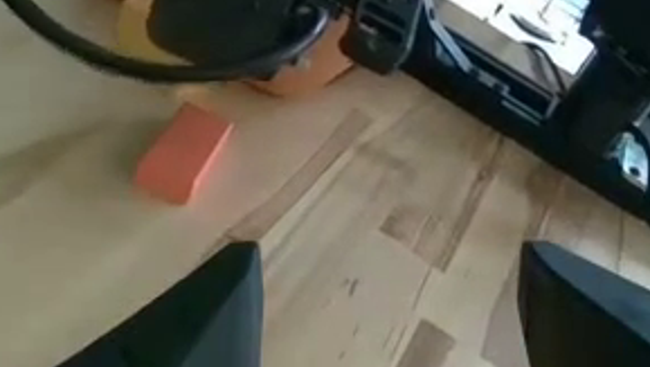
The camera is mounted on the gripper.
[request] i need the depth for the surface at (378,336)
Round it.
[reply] 0.35 m
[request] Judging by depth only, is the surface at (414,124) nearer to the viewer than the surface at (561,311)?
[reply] no
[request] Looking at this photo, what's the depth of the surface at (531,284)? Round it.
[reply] 0.10 m
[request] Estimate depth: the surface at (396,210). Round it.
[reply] 0.43 m
